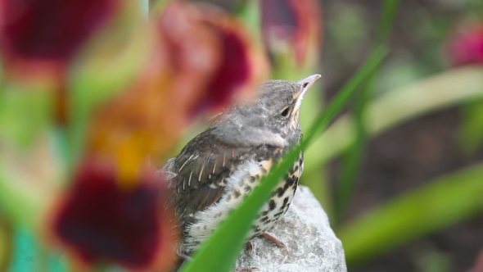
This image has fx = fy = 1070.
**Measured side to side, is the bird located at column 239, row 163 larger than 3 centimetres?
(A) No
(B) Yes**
(B) Yes

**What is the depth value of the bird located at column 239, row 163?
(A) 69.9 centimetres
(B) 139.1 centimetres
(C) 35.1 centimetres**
(A) 69.9 centimetres

